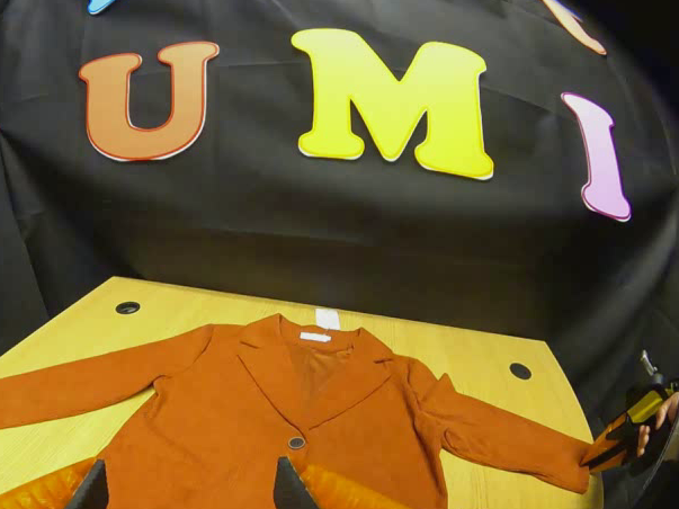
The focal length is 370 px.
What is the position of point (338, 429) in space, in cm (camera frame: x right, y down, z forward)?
(1.4, 25.5, 42.8)

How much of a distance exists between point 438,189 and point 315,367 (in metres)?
0.41

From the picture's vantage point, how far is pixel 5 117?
0.56 metres

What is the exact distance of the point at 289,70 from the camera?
590 mm

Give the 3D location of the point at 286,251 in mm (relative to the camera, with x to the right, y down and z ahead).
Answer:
(-102, -6, 697)

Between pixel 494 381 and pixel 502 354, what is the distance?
11.5 cm

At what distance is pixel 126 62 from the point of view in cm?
57.4

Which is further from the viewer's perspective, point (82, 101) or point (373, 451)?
point (82, 101)

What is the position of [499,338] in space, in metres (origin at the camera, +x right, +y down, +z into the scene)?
(0.383, 0.185, 0.755)

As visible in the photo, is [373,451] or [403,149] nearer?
[373,451]

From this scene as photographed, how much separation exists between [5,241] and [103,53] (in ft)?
1.99

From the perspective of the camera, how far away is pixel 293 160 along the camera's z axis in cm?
63.2

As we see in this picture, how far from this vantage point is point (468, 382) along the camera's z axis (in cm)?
58.6

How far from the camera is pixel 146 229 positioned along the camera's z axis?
688 mm

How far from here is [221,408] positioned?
16.98 inches

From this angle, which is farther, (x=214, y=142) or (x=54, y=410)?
(x=214, y=142)

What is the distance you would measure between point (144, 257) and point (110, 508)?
2.072ft

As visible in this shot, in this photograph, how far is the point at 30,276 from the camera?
2.291ft

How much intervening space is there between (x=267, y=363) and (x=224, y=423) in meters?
0.16

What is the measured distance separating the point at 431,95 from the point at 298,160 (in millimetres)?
292

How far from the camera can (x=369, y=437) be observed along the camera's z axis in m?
0.42
